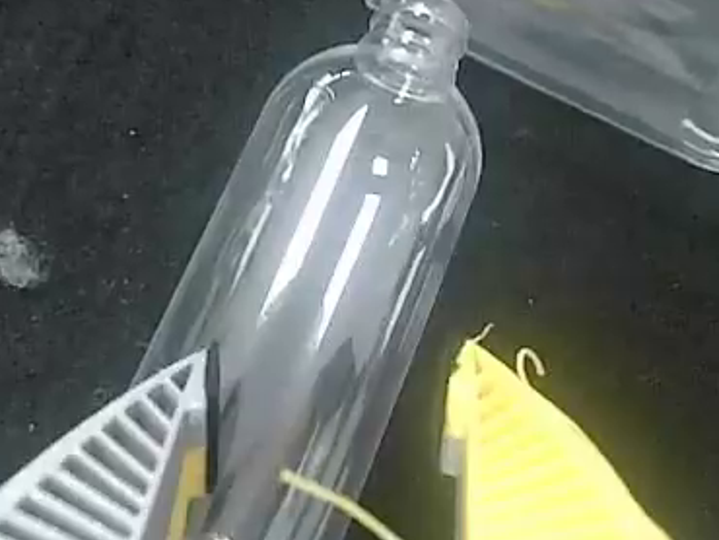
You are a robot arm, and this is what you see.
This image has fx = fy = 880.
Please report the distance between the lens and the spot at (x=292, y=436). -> Somewhere near 14.0 cm.
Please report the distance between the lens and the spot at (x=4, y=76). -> Somewhere near 17.5 cm.
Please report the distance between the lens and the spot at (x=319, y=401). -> Somewhere near 14.3 cm.
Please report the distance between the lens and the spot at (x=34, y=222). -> Somewhere near 16.9 cm.
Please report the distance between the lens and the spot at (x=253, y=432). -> Somewhere near 13.9 cm.
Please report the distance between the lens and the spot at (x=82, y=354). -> Somewhere near 16.5 cm.
